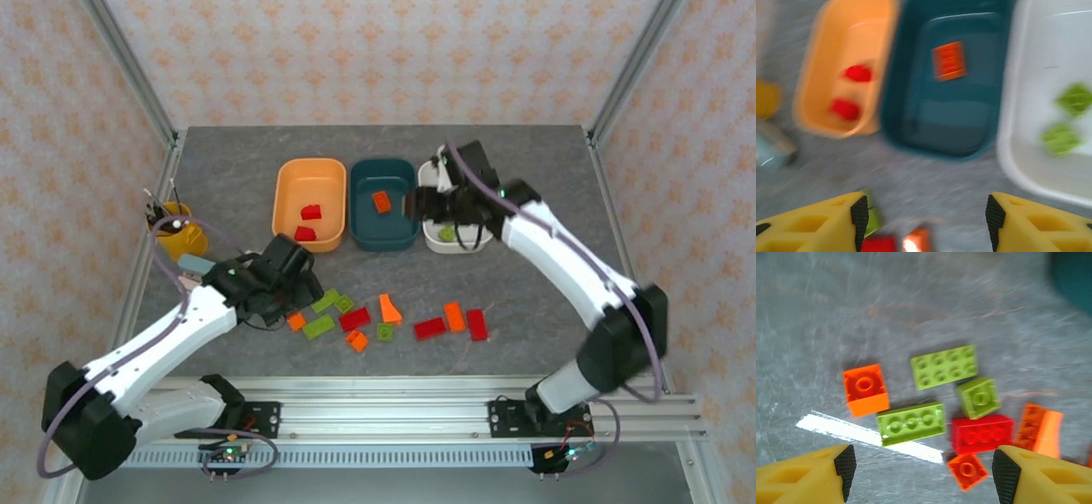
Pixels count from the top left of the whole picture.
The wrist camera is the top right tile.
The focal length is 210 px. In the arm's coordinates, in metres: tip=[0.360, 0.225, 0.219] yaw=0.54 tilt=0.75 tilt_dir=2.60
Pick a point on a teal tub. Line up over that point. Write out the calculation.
Teal tub: pixel (955, 118)
Where the gripper would land: (986, 176)
Error right in the image ≈ -0.040 m
Error up in the image ≈ 0.083 m
Image right, in the arm's axes = (cos(yaw), sin(yaw)) = (cos(0.54), sin(0.54)) = (0.858, 0.514)
Image up, in the arm's axes = (-sin(yaw), cos(yaw)) = (-0.514, 0.858)
Move = error right × image right + error up × image up = -0.040 × (0.858, 0.514) + 0.083 × (-0.514, 0.858) = (-0.077, 0.051) m
Goal = tip + move = (0.360, 0.225) + (-0.077, 0.051) = (0.283, 0.276) m
Length of the move = √((-0.077)² + 0.051²) = 0.092 m
Lined up before moving (within 0.02 m)? 0.092 ≥ 0.02, so no
